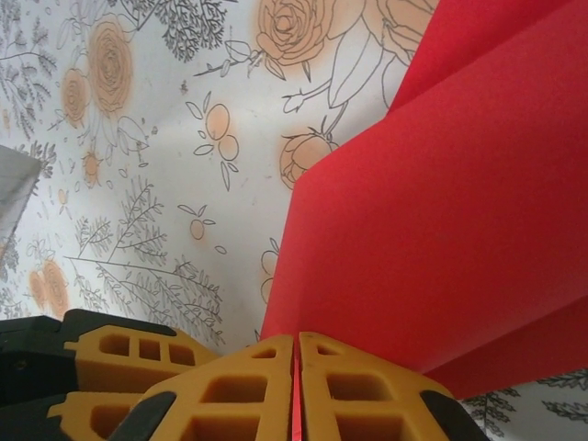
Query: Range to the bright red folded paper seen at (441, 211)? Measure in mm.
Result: 66 millimetres.
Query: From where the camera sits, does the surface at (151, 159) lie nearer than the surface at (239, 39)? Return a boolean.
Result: False
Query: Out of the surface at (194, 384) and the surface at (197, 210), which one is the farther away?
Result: The surface at (197, 210).
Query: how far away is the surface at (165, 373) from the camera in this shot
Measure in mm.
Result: 121 millimetres.
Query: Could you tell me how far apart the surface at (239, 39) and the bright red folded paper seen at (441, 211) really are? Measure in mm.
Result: 84 millimetres.
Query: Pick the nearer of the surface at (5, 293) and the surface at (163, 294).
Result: The surface at (163, 294).
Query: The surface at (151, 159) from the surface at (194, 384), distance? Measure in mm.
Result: 111 millimetres.
